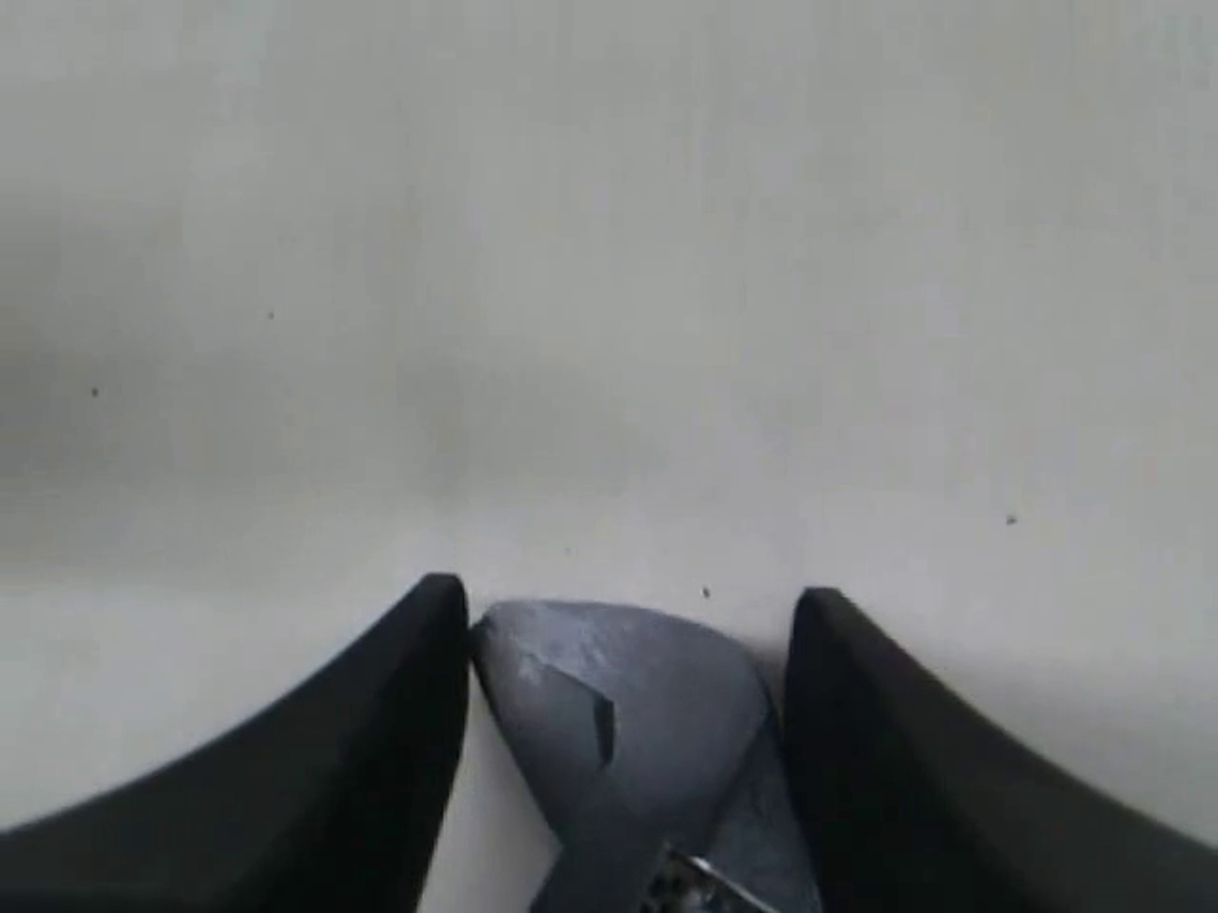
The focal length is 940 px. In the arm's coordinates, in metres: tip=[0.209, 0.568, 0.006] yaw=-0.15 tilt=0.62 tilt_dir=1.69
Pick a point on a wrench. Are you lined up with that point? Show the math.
Wrench: at (628, 723)
Going straight down, the gripper lands at: (619, 678)
Error right in the image ~ 0.003 m
Error up in the image ~ -0.005 m
Image right, in the arm's axes = (cos(yaw), sin(yaw)) = (cos(-0.15), sin(-0.15)) = (0.989, -0.149)
Image up, in the arm's axes = (-sin(yaw), cos(yaw)) = (0.149, 0.989)
Move = error right * image right + error up * image up = 0.003 * (0.989, -0.149) + (-0.005) * (0.149, 0.989) = (0.002, -0.005) m
New position = tip + move = (0.209, 0.568) + (0.002, -0.005) = (0.211, 0.563) m
Length of the move = sqrt(0.002**2 + (-0.005)**2) = 0.005 m
Lined up (within 0.02 m)? 0.005 < 0.02, so yes
